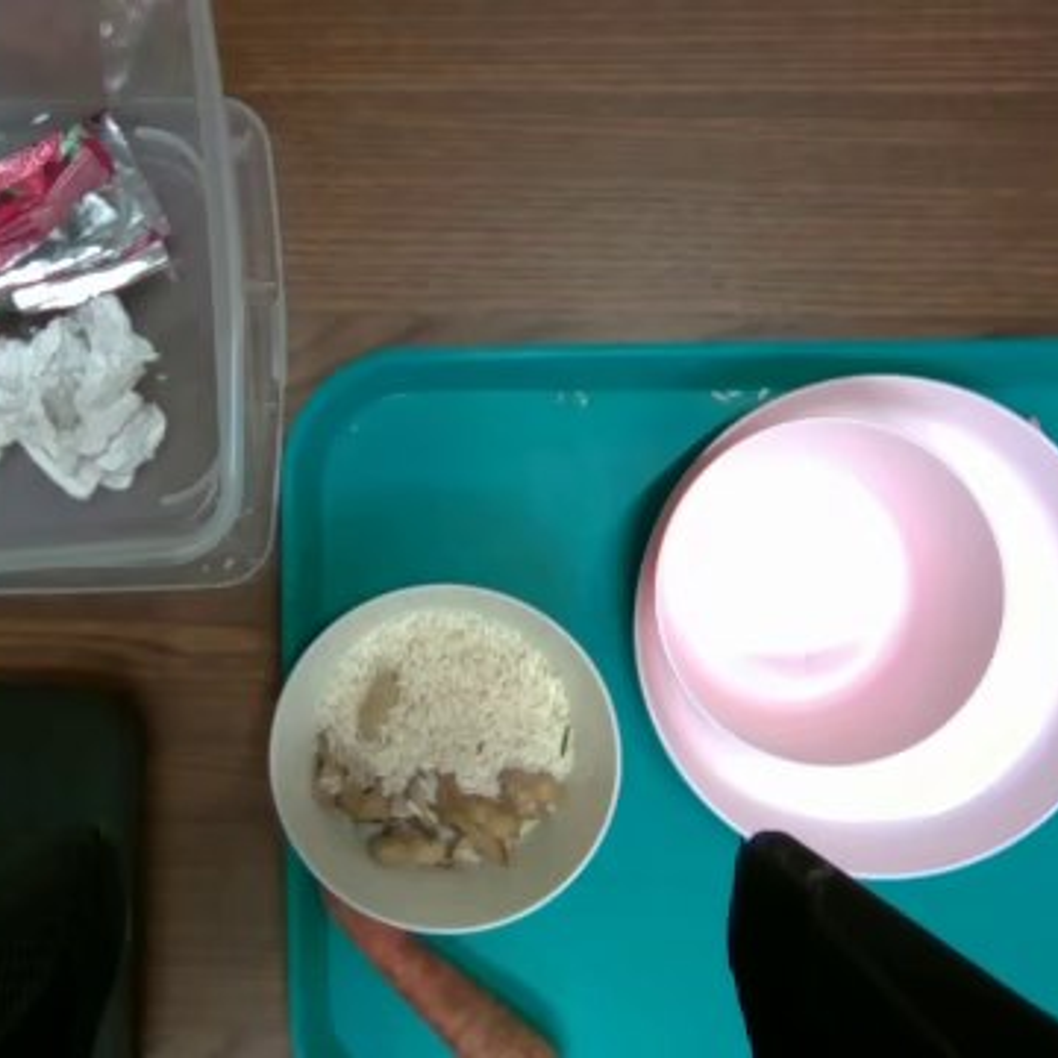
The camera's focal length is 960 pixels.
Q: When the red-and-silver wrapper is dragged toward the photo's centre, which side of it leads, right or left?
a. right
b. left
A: a.
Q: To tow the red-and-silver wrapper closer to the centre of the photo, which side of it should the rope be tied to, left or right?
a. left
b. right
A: b.
